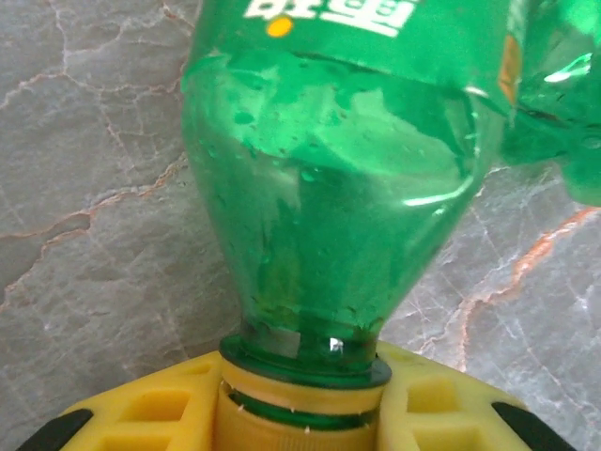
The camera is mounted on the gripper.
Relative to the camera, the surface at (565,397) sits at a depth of 5 inches.
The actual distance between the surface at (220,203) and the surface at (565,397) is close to 5 inches.
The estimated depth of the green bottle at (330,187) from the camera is 2 inches.
